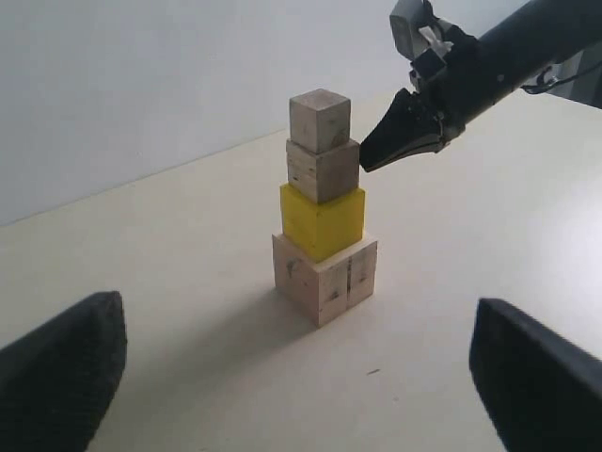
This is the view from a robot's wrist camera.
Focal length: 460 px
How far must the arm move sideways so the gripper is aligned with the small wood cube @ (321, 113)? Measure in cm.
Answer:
right 1.7
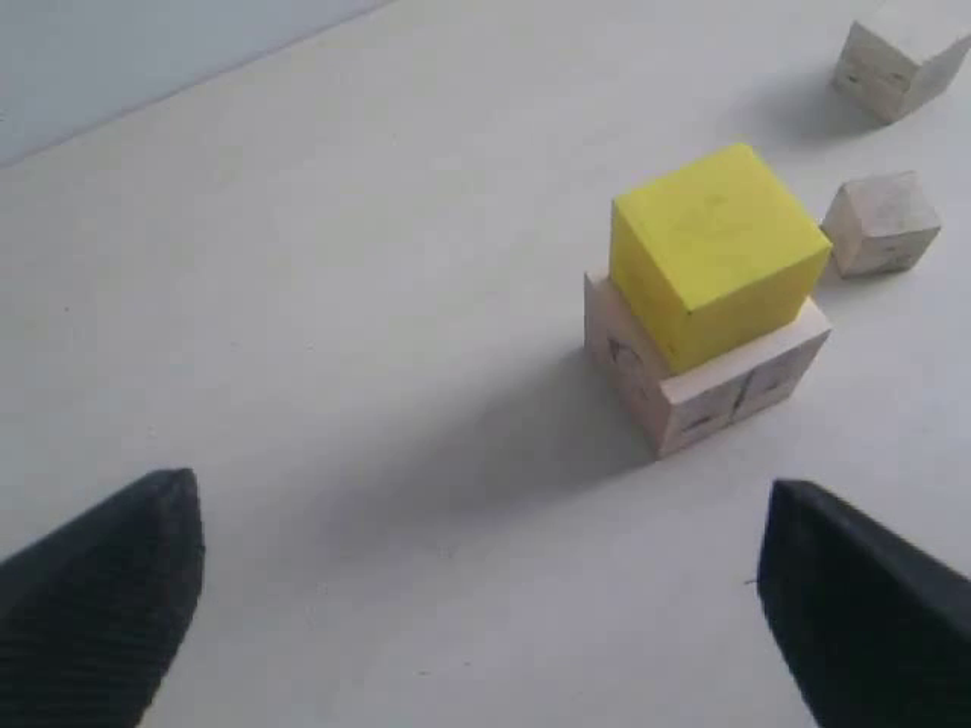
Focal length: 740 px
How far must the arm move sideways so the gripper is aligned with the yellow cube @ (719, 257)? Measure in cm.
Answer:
right 8.8
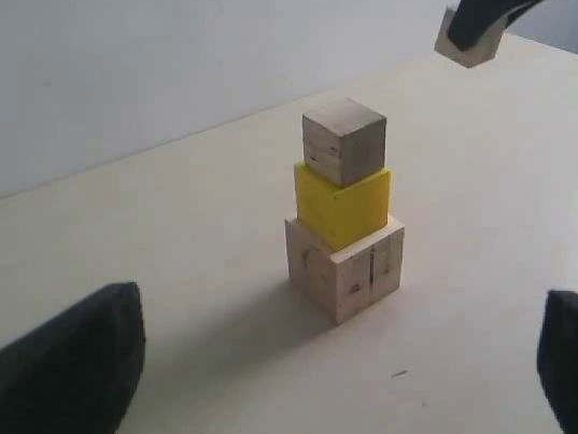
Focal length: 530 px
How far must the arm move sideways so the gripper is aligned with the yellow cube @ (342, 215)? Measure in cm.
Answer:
left 0.1
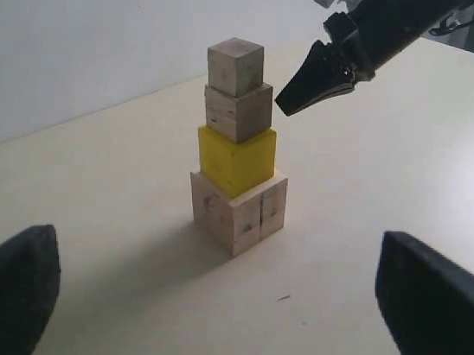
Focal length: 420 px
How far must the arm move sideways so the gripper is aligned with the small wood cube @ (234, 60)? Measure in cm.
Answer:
right 1.3
